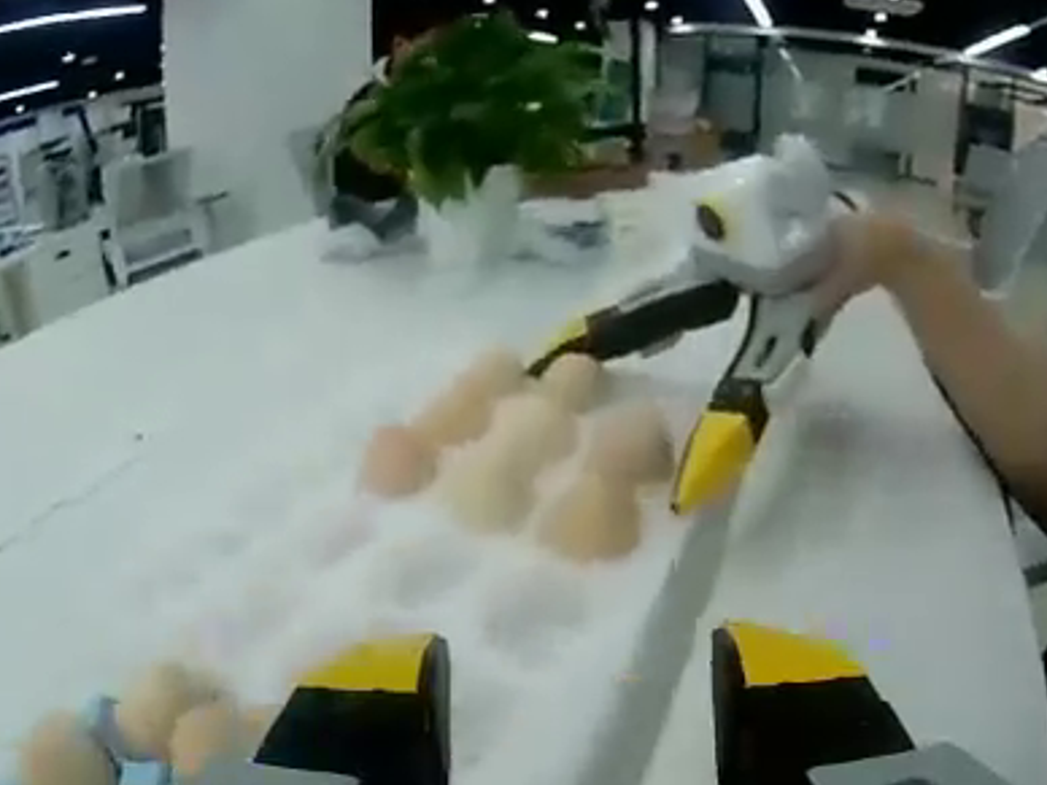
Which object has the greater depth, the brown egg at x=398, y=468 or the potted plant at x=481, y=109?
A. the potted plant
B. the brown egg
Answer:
A
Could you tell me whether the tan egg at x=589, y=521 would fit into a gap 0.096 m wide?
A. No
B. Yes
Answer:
B
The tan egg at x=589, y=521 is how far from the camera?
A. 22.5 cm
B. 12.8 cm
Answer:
A
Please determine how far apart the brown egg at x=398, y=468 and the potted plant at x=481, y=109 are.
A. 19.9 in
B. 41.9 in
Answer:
A
